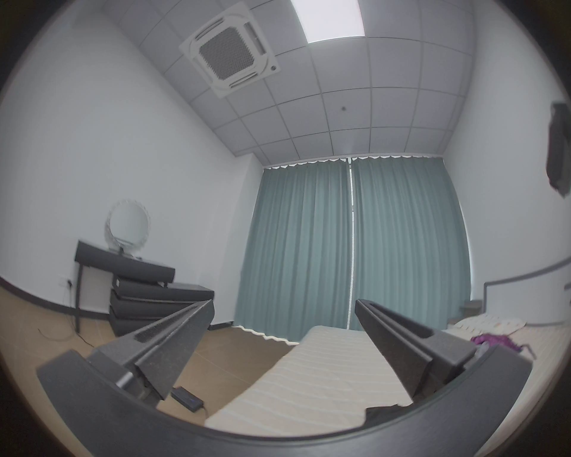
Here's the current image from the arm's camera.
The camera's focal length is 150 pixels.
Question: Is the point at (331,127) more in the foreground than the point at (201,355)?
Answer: No

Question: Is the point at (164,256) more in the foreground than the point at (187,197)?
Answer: Yes

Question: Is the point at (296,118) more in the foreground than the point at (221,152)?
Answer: Yes

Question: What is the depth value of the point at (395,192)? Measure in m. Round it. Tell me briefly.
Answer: Roughly 1.9 m from the viewpoint.

